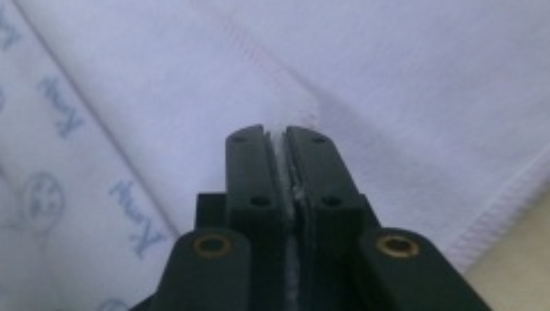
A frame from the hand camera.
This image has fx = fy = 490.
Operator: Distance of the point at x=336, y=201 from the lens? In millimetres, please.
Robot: 82
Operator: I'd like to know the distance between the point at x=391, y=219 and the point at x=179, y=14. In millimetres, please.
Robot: 92
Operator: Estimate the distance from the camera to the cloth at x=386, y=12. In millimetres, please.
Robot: 149
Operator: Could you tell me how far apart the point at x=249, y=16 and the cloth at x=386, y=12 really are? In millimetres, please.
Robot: 42
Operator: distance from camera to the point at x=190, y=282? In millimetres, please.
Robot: 62
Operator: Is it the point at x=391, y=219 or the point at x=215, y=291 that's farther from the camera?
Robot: point at x=391, y=219
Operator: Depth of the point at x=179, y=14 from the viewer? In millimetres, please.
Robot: 157
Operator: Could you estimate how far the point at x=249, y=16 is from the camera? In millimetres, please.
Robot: 156
